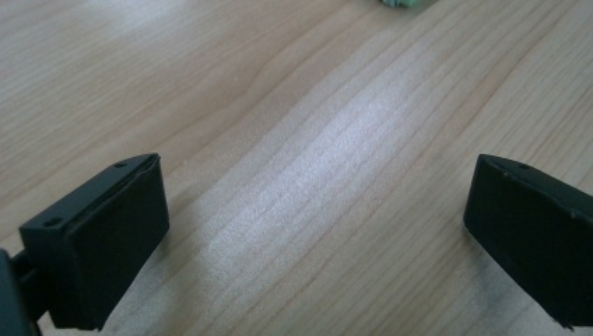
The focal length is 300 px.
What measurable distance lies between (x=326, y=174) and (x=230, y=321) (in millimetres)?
55

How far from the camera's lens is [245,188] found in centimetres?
10.4

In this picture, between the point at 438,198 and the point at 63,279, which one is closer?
the point at 63,279

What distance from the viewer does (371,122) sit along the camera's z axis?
11.5 centimetres

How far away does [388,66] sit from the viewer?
0.413ft

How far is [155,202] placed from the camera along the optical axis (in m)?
0.079

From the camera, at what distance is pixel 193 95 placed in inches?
4.73

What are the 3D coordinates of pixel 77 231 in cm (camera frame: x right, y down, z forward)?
(-4.0, 1.1, 5.4)

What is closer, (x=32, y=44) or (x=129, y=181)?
(x=129, y=181)

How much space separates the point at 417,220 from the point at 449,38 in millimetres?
85

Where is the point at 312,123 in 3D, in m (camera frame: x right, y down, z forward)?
(0.006, -0.017, 0.115)

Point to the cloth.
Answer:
[406, 3]

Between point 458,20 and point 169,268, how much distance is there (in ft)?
0.511

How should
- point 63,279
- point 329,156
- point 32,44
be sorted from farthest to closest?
1. point 32,44
2. point 329,156
3. point 63,279

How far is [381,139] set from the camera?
112 millimetres

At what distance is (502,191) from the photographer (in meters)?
0.073

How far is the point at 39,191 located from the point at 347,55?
4.96 inches

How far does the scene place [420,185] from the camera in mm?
105
